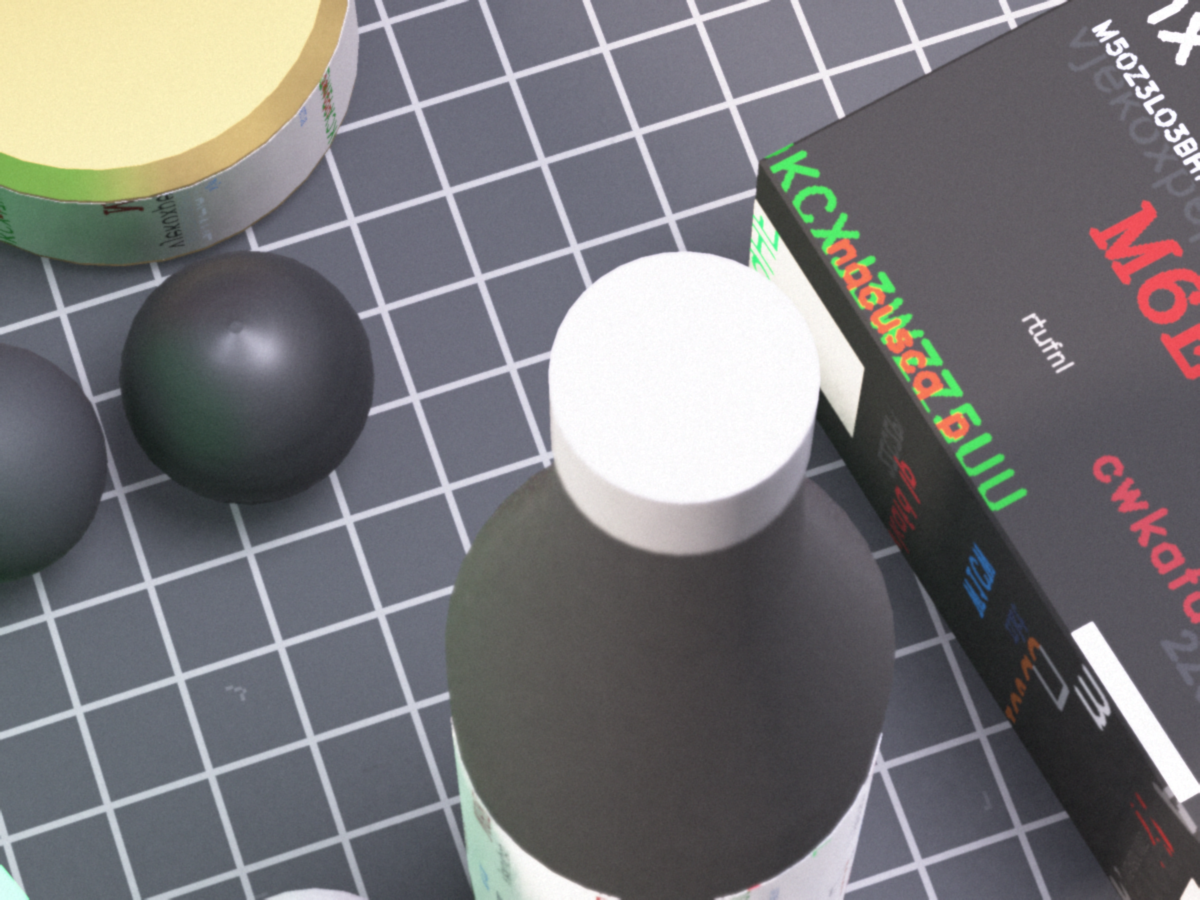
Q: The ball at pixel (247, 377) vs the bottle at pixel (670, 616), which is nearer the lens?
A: The bottle.
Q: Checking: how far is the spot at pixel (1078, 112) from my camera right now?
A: 25.1 inches.
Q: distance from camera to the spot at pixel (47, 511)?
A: 25.4 inches.
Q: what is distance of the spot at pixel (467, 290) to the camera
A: 27.3 inches.
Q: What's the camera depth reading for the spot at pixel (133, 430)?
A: 25.9 inches.
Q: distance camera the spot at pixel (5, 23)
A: 26.5 inches.
